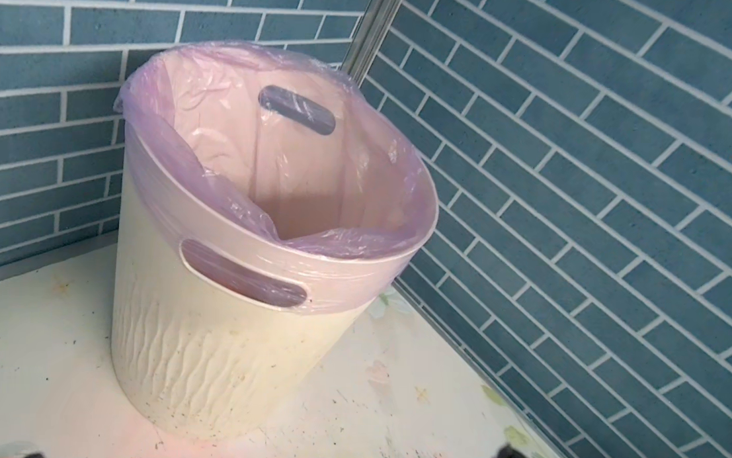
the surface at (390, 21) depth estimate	70.9 cm
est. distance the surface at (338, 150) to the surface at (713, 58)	40.4 cm
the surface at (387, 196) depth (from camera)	42.1 cm
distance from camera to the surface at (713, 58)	54.9 cm
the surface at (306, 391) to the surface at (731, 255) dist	50.0 cm
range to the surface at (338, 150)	46.2 cm
